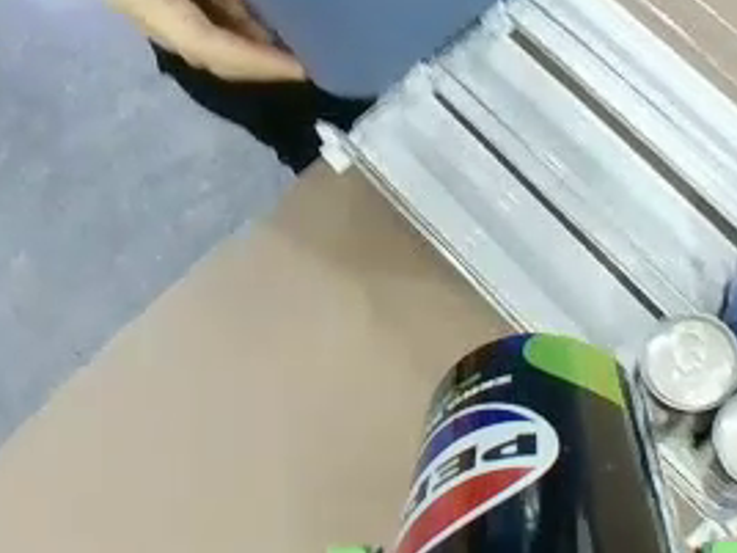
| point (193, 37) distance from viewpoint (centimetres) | 45.8 |
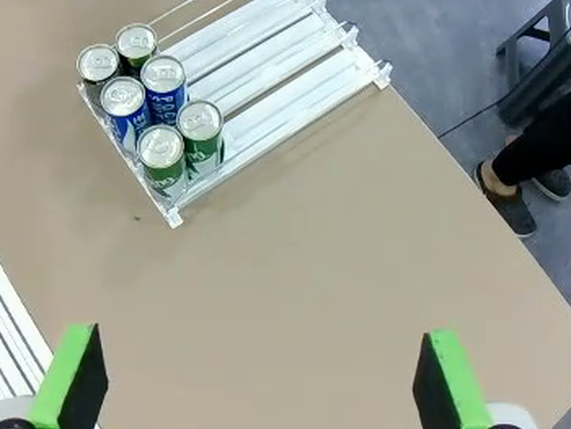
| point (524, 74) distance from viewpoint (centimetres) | 186.6 |
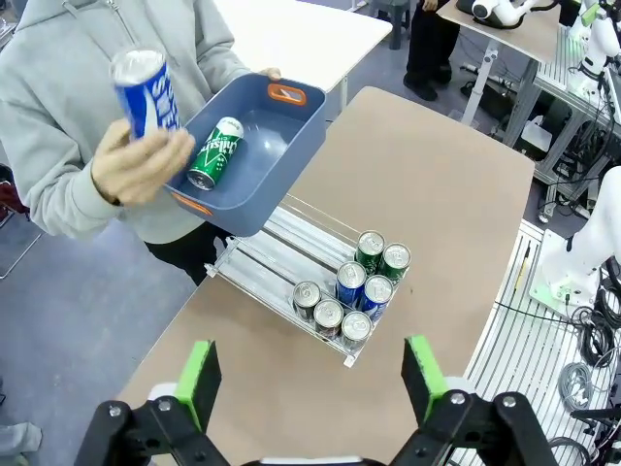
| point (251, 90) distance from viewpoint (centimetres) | 63.4 |
